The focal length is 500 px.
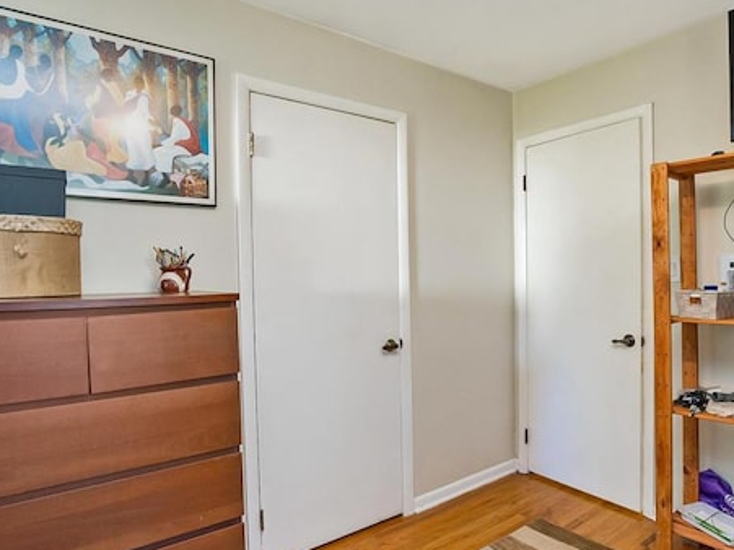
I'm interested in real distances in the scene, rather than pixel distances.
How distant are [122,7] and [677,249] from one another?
8.43ft

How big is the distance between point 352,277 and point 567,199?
133cm

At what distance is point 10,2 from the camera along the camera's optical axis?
1749 mm

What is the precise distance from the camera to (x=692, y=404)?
1.97 metres

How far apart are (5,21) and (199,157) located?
697 mm

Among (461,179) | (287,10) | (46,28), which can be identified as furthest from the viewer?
(461,179)

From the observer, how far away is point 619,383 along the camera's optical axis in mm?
2552

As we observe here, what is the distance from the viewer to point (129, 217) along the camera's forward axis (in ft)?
6.40

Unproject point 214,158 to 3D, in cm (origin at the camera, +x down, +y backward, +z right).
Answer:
(-48, -212, -61)

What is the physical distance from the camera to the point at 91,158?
1.88 m

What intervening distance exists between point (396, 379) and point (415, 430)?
0.32m

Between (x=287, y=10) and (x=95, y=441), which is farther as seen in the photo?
(x=287, y=10)

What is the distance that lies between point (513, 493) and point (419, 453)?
2.13 feet

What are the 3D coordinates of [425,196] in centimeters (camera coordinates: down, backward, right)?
(-43, -272, 33)

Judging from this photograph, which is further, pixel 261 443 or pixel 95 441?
pixel 261 443

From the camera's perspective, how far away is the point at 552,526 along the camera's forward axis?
245 centimetres

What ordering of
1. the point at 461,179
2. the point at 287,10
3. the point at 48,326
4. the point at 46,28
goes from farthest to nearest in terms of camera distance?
the point at 461,179 > the point at 287,10 > the point at 46,28 > the point at 48,326

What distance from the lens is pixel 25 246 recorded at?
1.52 meters

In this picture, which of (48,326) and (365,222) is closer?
(48,326)

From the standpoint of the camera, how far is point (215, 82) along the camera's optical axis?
2118 mm

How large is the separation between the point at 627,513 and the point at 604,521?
16 centimetres

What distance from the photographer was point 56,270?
1572mm

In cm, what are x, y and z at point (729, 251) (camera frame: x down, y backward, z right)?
(-11, -211, 165)
